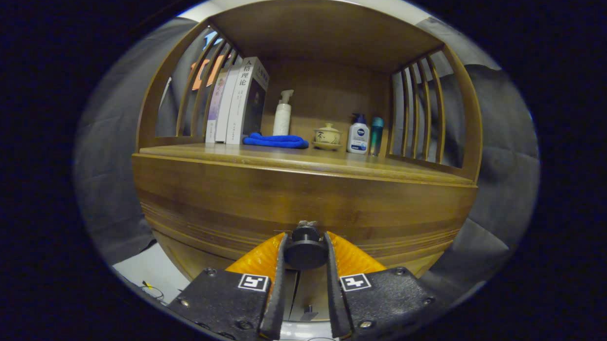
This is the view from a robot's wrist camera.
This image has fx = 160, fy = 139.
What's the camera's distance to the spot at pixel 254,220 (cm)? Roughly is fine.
About 14 centimeters
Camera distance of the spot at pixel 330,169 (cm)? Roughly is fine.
About 13 centimeters
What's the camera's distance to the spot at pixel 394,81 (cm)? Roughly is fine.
About 40 centimeters
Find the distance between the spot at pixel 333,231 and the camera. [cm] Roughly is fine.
About 14 centimeters
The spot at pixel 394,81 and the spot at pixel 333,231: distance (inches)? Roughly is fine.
About 23 inches
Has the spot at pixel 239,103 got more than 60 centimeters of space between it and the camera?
No
